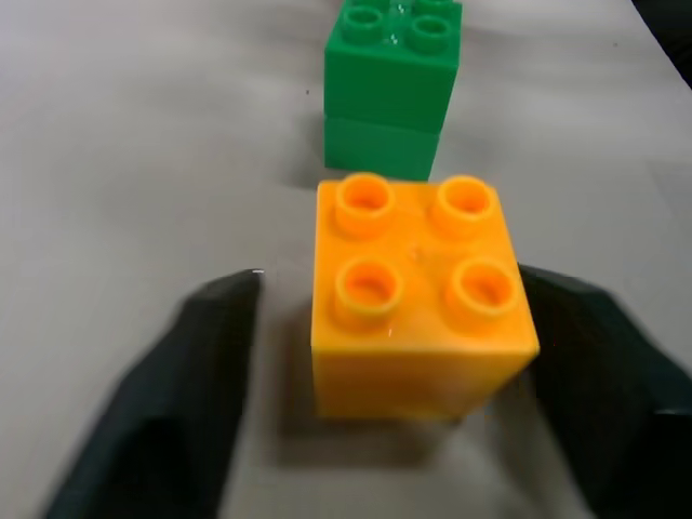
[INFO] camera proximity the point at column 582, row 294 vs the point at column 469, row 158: the point at column 582, row 294
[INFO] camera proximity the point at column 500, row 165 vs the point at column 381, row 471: the point at column 381, row 471
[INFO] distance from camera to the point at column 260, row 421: 8.5 cm
